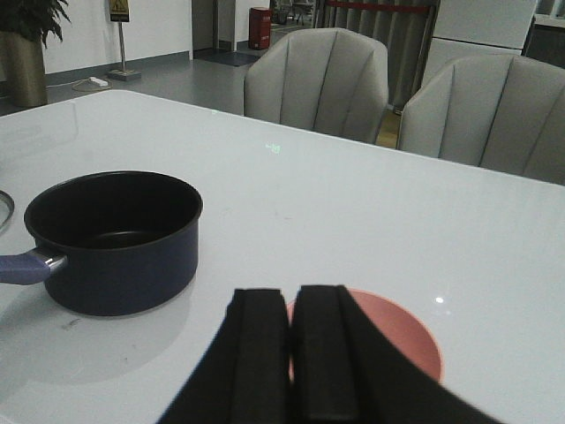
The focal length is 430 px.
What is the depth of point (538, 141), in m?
1.168
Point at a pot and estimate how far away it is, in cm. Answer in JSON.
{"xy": [115, 234], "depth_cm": 54.6}
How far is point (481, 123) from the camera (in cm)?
125.3
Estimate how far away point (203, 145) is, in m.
0.866
